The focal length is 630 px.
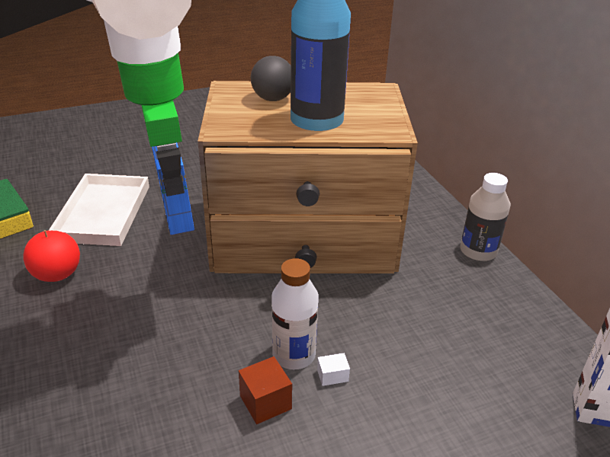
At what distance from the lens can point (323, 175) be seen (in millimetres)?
747

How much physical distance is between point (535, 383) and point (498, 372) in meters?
0.041

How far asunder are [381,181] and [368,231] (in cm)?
7.6

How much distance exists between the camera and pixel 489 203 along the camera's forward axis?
830 millimetres

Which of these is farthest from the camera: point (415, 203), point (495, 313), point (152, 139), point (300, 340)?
point (415, 203)

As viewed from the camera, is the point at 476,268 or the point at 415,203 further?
the point at 415,203

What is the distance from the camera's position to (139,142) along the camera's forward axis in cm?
112.5

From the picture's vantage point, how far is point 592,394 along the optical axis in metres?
0.642

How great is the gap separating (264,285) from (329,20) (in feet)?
1.131

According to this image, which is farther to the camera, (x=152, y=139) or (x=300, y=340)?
(x=300, y=340)

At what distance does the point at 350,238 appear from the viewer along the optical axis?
0.805 metres

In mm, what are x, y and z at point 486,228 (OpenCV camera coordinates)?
(245, 1, 847)

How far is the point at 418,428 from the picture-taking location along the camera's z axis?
0.658m

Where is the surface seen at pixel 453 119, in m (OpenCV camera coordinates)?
(0.297, -0.218, 1.262)

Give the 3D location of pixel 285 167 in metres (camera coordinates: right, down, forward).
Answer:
(-0.023, -0.071, 0.740)

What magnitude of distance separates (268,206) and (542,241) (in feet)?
1.824

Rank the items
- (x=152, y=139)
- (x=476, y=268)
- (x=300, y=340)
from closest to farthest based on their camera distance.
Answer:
(x=152, y=139), (x=300, y=340), (x=476, y=268)

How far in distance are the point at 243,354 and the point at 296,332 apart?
8.9 cm

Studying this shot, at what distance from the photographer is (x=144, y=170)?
1.048m

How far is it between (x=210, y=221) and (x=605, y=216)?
0.588 meters

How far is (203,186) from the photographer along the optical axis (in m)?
0.766

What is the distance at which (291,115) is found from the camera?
30.28 inches

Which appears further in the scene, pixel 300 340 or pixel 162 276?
pixel 162 276
